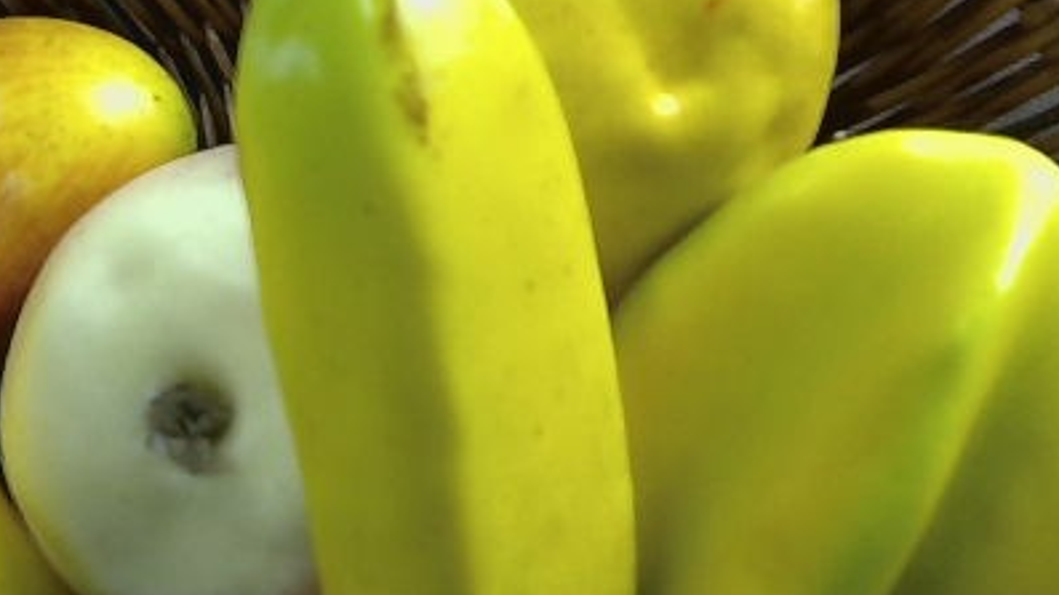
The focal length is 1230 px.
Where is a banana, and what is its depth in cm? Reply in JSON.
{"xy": [417, 209], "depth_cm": 12.5}
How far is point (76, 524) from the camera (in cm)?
16.7
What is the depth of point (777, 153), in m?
0.163
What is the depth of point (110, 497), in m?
0.165
